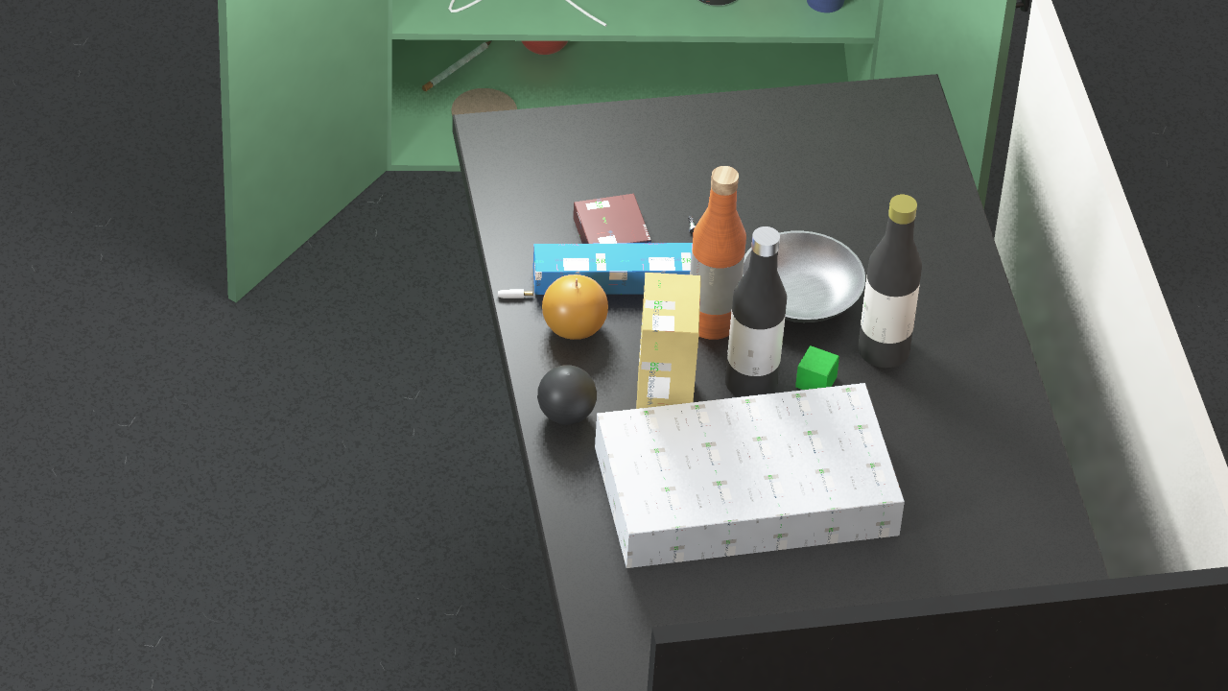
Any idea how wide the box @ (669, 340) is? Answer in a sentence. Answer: The width across the box @ (669, 340) works out to 0.2 feet.
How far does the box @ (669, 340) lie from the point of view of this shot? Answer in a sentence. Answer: The distance from the camera to the box @ (669, 340) comes out to 14.2 feet.
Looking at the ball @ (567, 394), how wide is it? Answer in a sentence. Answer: The span of the ball @ (567, 394) from edge to edge is 0.2 feet.
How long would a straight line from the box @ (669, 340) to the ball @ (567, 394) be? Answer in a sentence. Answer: The 3D distance between the box @ (669, 340) and the ball @ (567, 394) comes to 0.5 feet.
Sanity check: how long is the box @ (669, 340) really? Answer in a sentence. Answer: The longest measurement of the box @ (669, 340) is around 0.5 feet.
